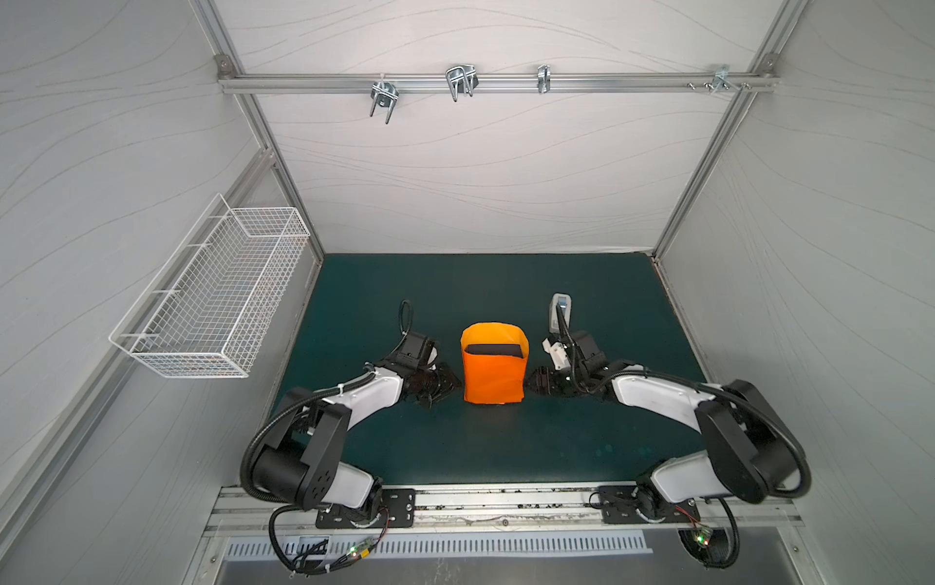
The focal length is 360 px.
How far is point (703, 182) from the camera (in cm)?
103.6
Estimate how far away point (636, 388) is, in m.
0.603
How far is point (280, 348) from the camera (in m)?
1.039
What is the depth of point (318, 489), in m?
0.442
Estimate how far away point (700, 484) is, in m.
0.552
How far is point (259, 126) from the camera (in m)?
0.899
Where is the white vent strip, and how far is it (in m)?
(602, 543), 0.717 m
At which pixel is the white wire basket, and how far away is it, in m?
(212, 307), 0.703 m
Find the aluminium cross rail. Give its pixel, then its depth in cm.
(747, 81), 80.8 cm
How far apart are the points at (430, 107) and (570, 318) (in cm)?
68.2
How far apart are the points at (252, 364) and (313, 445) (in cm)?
26.2
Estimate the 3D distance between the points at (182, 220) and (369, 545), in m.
0.728
